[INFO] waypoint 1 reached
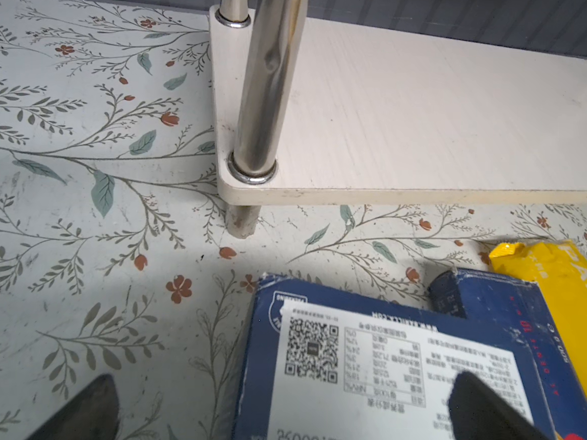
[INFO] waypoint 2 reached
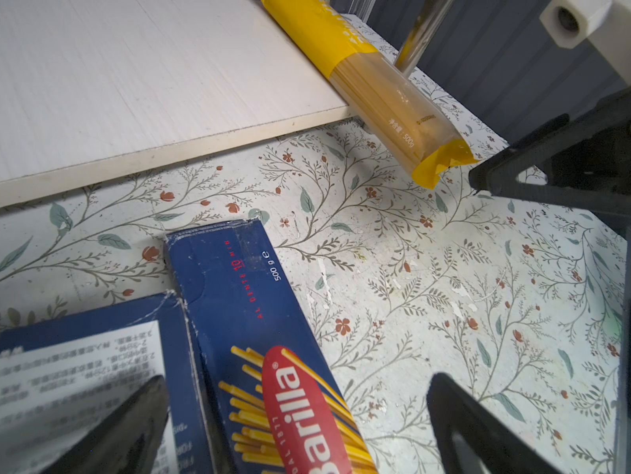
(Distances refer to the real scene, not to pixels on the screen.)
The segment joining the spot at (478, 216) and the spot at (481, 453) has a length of 37 cm.
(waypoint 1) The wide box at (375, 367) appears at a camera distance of 15 cm.
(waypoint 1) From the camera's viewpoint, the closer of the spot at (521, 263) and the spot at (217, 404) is the spot at (217, 404).
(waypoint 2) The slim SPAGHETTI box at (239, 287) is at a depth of 16 cm.
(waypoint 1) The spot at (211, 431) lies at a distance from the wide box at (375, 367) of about 10 cm.
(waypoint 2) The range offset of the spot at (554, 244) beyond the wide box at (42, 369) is 33 cm.
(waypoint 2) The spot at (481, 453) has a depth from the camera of 7 cm.
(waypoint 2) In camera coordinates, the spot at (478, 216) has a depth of 38 cm.
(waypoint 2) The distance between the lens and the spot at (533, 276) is 35 cm.
